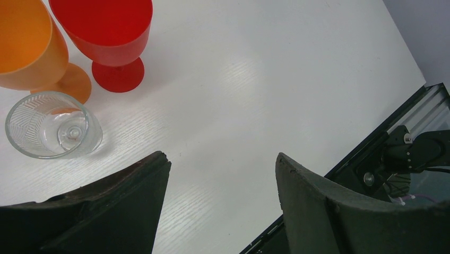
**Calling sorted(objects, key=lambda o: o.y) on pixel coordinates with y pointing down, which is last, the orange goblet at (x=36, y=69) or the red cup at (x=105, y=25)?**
the orange goblet

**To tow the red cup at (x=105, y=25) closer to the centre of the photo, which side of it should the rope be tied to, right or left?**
right

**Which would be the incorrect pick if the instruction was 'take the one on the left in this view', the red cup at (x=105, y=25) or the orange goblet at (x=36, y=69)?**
the red cup

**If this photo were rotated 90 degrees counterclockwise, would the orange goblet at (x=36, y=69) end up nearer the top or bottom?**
bottom

